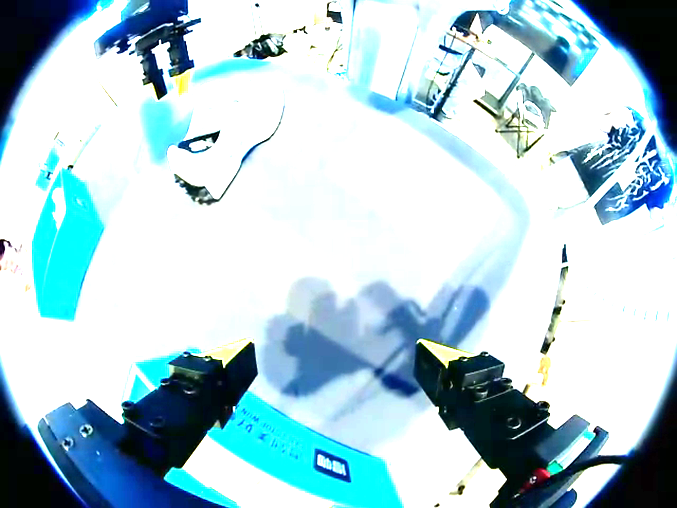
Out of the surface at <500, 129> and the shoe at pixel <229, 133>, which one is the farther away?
the surface at <500, 129>
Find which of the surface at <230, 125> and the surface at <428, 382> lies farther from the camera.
the surface at <230, 125>
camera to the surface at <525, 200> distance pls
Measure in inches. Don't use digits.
fifteen inches
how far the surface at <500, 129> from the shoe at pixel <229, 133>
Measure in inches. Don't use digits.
ninety-two inches
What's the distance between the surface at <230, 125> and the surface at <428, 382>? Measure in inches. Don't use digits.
fifteen inches
